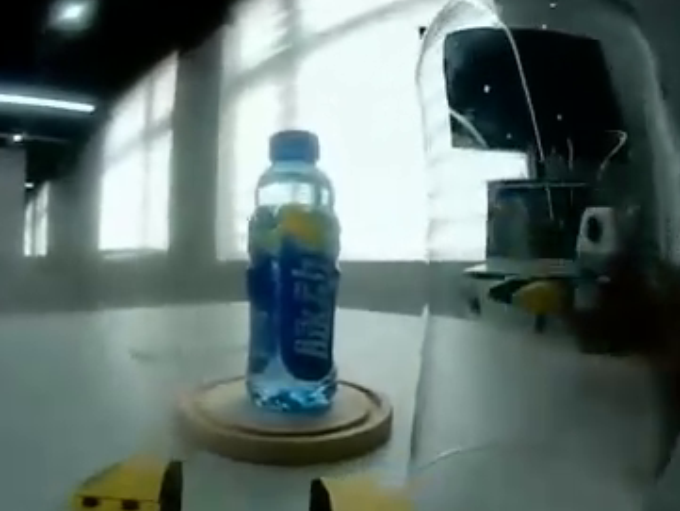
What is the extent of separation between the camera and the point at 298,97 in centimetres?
199.1

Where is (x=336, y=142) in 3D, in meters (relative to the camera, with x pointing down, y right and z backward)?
(-0.535, -0.004, -1.845)

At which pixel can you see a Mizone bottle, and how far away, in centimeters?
(292, 302), 27.1 centimeters

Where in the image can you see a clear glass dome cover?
[550, 236]

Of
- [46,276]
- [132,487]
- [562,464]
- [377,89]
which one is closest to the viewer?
[132,487]

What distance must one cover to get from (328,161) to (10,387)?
1.696m

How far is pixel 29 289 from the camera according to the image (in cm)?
86.0

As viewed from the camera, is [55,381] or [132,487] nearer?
[132,487]

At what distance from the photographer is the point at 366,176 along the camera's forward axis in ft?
5.702

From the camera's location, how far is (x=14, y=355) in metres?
0.445

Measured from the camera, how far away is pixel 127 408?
1.026 feet

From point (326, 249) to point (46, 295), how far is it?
1024mm

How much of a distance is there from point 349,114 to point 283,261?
1673 millimetres

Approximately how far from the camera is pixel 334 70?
1.850m

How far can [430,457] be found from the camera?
0.255 meters

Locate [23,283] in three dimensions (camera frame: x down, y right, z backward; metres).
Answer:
(0.057, -0.868, -0.850)

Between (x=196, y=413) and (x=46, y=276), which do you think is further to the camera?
(x=46, y=276)

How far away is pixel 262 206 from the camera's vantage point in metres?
0.280

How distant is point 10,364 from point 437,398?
555 mm
